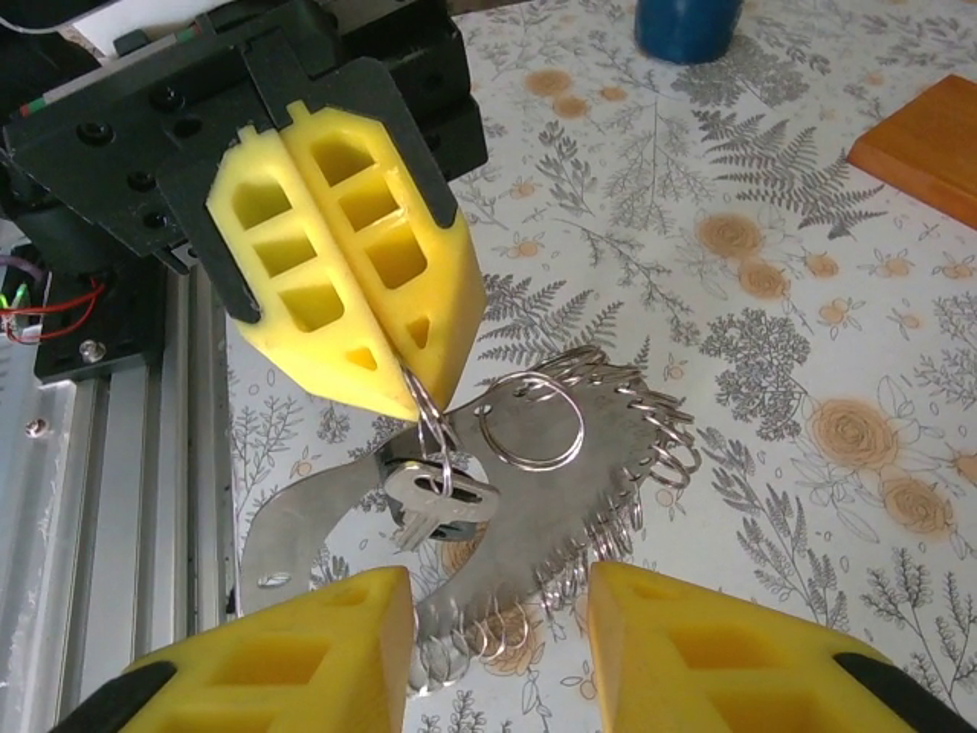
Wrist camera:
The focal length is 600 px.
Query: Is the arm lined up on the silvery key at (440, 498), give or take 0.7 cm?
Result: Nope.
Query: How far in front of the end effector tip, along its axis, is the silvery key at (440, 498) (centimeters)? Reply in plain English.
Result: Looking down the gripper's axis, the fingertips are behind the silvery key at (440, 498) by 4.0 cm.
